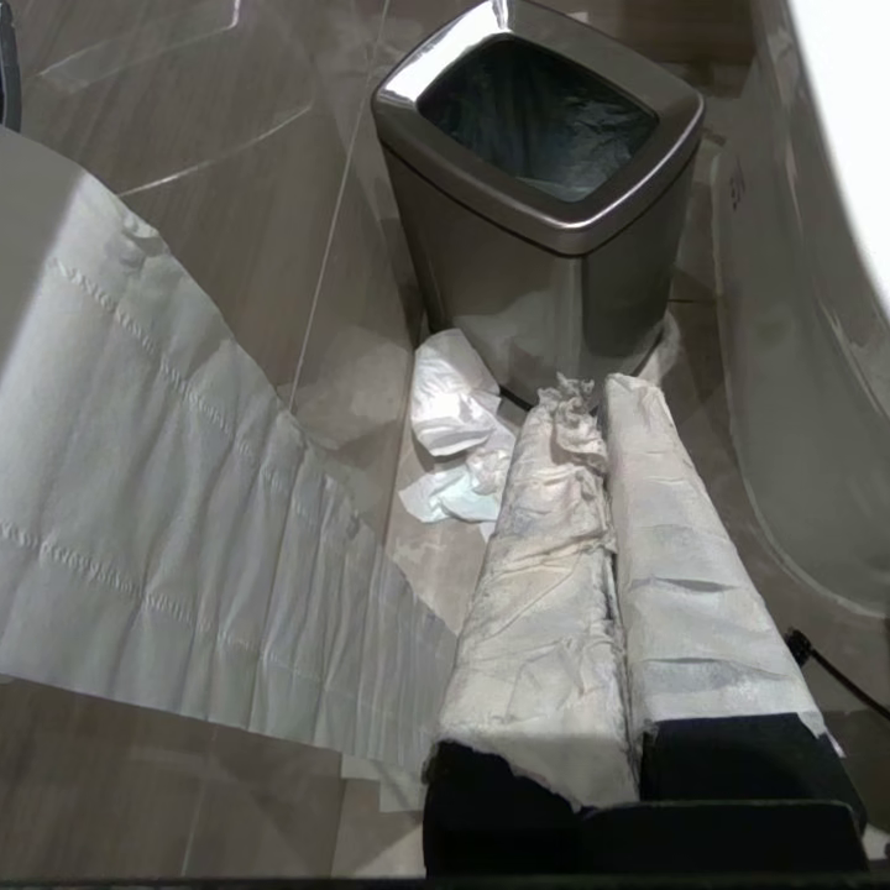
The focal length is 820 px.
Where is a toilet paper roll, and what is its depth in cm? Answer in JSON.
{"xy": [38, 504], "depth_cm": 14.8}
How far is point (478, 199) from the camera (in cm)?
57.0
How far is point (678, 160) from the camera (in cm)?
57.3
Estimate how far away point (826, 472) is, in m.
0.649
